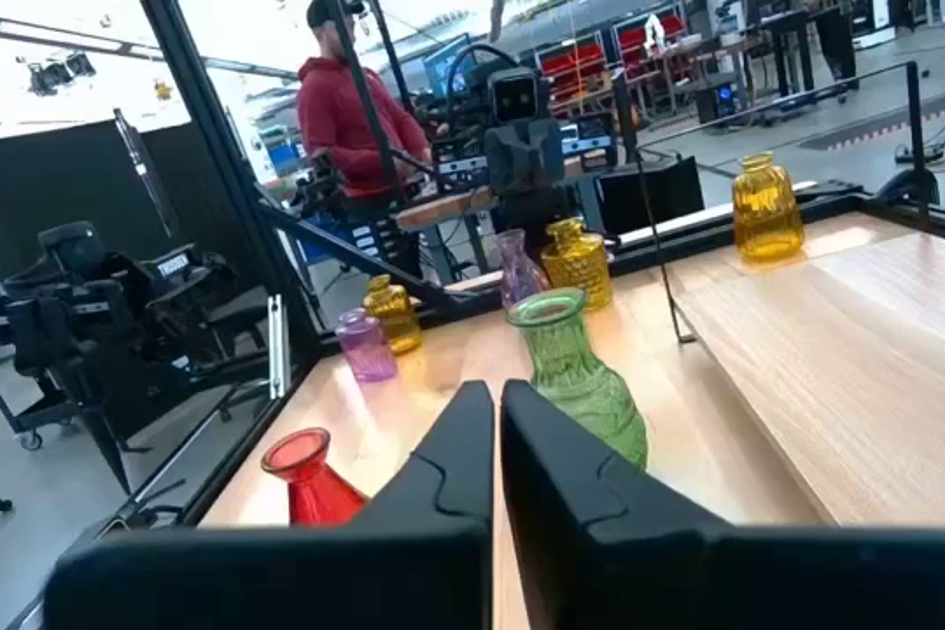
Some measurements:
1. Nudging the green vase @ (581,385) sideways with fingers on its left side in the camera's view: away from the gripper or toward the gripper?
away from the gripper
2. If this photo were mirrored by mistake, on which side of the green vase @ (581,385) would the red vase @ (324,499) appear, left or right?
right
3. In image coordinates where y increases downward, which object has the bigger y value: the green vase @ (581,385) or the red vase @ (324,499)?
the red vase
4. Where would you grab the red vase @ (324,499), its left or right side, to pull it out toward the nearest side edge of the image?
left
